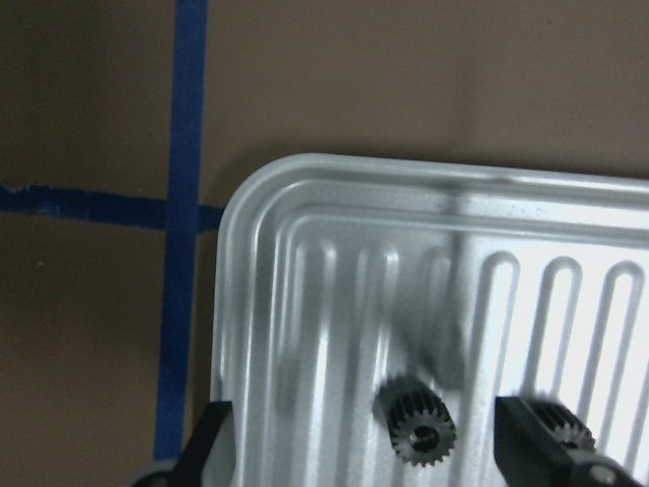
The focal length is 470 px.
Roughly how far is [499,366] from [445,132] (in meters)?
0.084

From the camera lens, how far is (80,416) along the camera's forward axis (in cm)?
17.2

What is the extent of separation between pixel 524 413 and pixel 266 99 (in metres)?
0.123

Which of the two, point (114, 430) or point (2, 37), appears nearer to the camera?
point (2, 37)

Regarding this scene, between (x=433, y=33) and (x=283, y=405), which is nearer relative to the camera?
(x=433, y=33)

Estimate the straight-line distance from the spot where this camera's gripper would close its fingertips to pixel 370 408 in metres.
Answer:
0.010

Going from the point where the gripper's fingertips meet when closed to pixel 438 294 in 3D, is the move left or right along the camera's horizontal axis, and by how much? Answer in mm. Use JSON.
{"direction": "right", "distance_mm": 27}

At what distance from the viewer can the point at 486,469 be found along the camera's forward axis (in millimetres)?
173

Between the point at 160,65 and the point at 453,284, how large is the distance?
120 mm

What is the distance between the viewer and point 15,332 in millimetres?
167

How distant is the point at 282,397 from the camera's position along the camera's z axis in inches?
6.66

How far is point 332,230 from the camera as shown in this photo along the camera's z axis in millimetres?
159

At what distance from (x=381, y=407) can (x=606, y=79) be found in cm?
13.3

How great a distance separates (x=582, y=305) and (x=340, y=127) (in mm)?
103

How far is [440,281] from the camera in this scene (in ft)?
0.528

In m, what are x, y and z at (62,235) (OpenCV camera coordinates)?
(-0.090, -0.003, 0.161)

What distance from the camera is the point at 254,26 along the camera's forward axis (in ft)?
0.488

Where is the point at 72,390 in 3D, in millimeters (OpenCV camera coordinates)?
(-92, 53, 170)

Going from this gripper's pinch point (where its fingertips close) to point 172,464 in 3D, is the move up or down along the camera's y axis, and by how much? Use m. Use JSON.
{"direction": "down", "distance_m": 0.024}

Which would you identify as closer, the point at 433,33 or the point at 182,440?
the point at 433,33

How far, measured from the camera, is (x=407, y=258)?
0.160 meters

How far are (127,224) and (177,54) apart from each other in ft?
0.192

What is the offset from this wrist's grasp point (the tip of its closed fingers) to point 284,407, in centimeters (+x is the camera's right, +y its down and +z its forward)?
(-2.7, 0.1, 1.0)

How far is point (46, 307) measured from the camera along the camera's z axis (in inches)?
6.51

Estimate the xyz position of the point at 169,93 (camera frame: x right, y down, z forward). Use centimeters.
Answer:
(-5.1, -4.8, 15.3)
